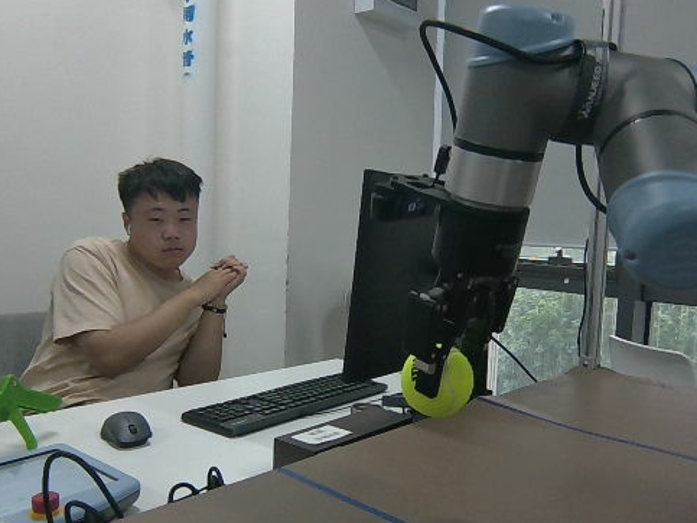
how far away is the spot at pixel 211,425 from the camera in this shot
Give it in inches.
Somewhere near 45.8 in.
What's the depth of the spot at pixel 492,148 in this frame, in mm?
I'd say 503 mm.
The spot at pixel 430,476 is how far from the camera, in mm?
About 722 mm from the camera.
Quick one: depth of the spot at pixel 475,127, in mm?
Depth: 507 mm.
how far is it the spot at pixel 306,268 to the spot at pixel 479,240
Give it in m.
Close to 1.914 m.
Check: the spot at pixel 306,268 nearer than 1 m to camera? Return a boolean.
False
